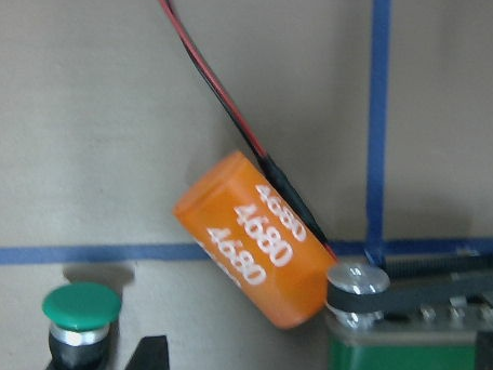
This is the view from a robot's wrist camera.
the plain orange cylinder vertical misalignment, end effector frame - 28 mm up
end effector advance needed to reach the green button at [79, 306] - 90 mm
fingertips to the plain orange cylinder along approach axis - 74 mm
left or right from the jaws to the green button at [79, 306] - Left
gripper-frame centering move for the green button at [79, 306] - 114 mm left / 24 mm down
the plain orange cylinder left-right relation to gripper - Left
